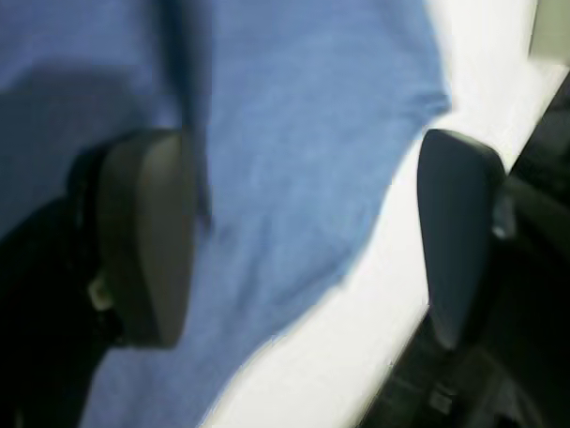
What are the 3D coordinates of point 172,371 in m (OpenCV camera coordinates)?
(-0.045, 0.063, 0.215)

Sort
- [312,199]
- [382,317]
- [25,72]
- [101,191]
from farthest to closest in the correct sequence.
[382,317], [312,199], [25,72], [101,191]

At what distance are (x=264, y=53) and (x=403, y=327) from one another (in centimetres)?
39.4

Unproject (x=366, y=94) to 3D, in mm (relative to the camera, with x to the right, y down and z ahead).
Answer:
(41, -61, 256)

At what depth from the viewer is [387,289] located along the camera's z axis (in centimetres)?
41.9

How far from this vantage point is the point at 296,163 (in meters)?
0.229

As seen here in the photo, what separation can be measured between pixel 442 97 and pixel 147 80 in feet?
0.828

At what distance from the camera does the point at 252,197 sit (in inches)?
8.38

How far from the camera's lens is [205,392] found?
0.804 feet

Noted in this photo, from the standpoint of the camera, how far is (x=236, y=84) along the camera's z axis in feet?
0.587

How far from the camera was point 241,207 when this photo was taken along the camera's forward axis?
0.686 ft

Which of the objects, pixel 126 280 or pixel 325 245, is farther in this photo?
pixel 325 245

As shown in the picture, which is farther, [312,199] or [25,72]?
[312,199]

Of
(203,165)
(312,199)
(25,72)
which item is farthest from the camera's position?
(312,199)

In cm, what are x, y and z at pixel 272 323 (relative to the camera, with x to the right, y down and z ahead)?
(-0.6, 5.6, 27.1)

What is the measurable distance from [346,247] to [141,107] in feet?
0.614

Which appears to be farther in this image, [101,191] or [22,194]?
[22,194]

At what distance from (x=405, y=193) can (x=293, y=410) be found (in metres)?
0.167

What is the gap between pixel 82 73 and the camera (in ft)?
0.436

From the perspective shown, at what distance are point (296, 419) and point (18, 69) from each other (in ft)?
1.005

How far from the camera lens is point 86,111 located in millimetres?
138

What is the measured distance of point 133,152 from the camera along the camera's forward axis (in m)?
0.089

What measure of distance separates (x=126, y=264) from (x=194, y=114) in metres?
0.093
